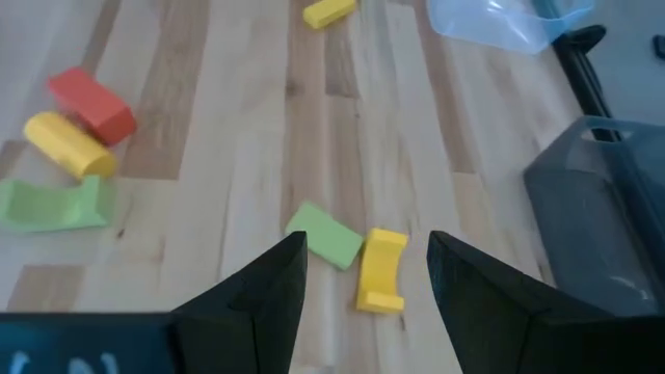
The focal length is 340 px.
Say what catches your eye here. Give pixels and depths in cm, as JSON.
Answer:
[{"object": "green block", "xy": [326, 235], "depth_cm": 28.0}, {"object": "yellow block", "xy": [380, 270], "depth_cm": 27.6}]

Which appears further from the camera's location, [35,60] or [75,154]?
[35,60]

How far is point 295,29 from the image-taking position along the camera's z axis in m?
0.405

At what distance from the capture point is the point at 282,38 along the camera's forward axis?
392 millimetres

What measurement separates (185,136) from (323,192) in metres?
0.137

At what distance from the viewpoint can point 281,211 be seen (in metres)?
0.296

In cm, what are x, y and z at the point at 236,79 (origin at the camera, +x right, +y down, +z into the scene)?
(-10.6, -11.5, 35.0)

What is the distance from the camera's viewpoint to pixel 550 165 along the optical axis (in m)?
0.337

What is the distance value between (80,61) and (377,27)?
1.103ft

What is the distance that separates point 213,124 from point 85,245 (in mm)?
144

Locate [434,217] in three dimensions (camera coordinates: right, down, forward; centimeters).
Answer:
(9.4, 2.7, 32.8)

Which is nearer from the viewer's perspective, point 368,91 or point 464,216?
point 464,216

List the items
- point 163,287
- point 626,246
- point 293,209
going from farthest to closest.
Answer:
1. point 626,246
2. point 293,209
3. point 163,287

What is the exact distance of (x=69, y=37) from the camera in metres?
0.327

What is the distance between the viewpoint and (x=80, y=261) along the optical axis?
0.243 meters

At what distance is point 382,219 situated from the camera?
315 mm

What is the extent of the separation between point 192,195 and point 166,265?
0.061m

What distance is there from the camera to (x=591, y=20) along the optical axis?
51.0cm
